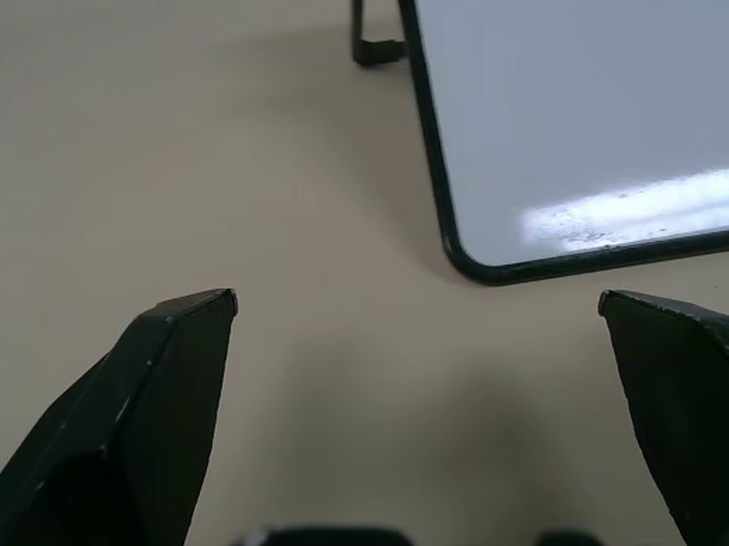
i need the depth for point 168,349

About 7.1cm

Depth estimate for point 653,335, please.

About 8.4cm

Find the depth of point 356,476.

About 11.2cm

